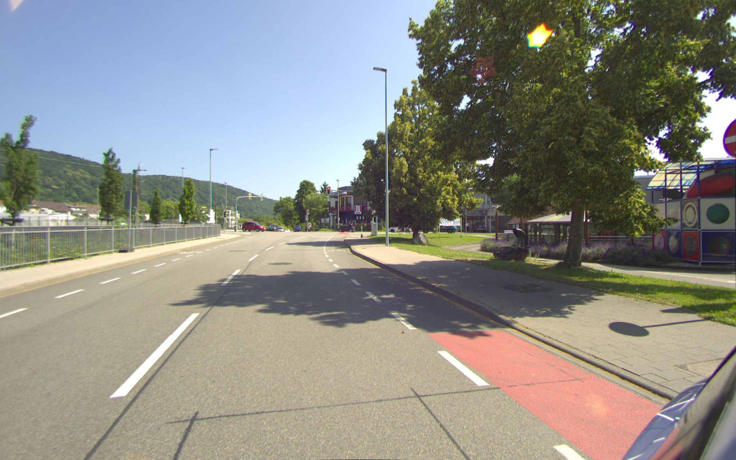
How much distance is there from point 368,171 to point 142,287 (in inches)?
798

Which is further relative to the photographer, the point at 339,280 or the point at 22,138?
the point at 22,138

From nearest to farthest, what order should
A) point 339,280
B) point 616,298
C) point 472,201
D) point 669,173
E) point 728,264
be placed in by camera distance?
point 616,298 < point 339,280 < point 728,264 < point 669,173 < point 472,201

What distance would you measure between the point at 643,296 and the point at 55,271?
14.8 metres

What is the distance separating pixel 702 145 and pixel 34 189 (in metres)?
22.1

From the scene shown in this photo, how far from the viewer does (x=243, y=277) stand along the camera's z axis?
10378 millimetres

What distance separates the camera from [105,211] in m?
21.0

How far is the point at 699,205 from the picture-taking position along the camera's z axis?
14.7 metres

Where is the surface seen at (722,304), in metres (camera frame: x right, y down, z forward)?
(5.75, 1.21, 6.09)

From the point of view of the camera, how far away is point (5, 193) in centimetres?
1373

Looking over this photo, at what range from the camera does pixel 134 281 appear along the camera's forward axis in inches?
394

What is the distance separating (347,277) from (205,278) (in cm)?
386

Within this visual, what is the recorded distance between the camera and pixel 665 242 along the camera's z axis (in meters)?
17.2

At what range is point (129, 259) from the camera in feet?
50.4

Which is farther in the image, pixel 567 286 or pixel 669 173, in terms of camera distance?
pixel 669 173

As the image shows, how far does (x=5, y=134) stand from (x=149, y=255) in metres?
6.59

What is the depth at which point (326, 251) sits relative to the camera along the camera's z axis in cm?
1969

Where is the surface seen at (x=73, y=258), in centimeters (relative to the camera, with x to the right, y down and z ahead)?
(-1160, 128, 1522)

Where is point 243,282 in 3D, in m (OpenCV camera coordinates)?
(-2.98, 1.37, 9.50)

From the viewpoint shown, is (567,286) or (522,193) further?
(522,193)

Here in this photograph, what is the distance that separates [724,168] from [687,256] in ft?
11.9

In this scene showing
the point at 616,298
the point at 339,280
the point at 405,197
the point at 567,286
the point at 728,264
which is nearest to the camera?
the point at 616,298

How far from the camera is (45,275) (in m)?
10.6
